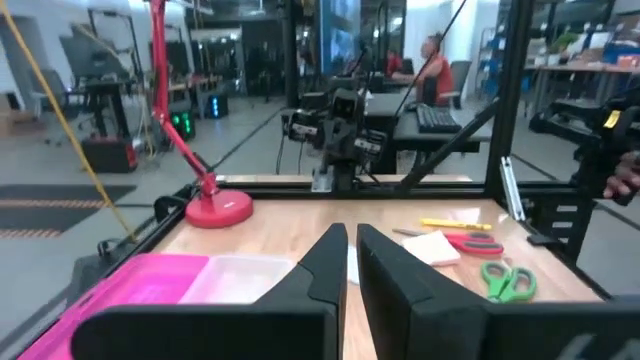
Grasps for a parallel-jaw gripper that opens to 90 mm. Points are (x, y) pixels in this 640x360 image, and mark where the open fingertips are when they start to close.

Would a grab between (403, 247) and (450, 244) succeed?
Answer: Yes

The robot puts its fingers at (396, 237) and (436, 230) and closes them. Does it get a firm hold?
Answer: No

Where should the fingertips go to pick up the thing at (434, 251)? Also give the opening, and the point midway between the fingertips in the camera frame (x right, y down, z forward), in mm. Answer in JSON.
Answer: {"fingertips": [[422, 261], [454, 245]], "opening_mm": 87, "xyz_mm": [203, 122, 562]}

